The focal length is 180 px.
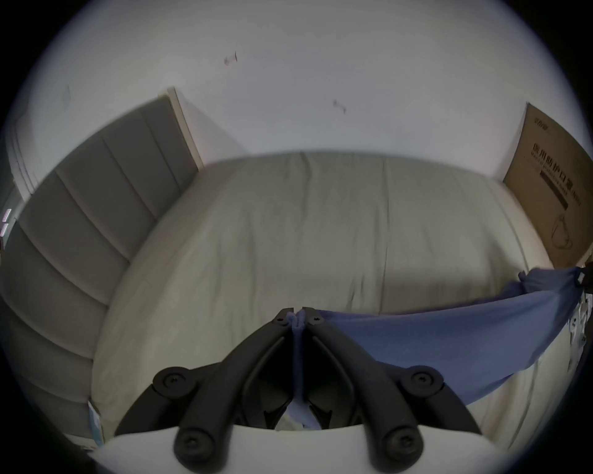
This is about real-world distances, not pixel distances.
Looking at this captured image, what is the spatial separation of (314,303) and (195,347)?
0.653ft

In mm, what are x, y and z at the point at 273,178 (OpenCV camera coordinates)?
(-64, -164, 464)

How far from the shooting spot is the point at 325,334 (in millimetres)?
76

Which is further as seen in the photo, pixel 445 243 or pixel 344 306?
pixel 445 243

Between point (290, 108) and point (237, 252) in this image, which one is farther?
point (290, 108)

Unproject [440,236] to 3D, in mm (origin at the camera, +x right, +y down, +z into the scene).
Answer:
(296, -3, 283)

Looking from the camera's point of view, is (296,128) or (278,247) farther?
(296,128)

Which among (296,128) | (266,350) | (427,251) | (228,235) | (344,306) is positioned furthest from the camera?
(296,128)

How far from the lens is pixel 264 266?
28.8cm

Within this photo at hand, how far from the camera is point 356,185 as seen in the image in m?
0.40

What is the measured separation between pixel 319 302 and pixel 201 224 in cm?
32.2

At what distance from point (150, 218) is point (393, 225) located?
662mm

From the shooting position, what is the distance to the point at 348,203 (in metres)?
0.37

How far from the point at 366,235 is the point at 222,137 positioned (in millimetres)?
646

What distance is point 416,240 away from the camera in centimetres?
28.5

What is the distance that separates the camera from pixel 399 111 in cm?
42.5

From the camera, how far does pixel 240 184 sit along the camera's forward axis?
0.47 m

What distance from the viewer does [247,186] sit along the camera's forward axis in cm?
45.4

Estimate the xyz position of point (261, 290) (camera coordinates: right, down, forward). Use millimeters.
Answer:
(-55, 82, 261)

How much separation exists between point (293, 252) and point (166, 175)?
535 mm

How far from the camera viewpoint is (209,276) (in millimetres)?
286

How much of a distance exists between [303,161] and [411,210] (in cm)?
34.3

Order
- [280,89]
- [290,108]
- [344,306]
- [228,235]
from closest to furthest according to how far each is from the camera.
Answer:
[344,306] < [228,235] < [280,89] < [290,108]
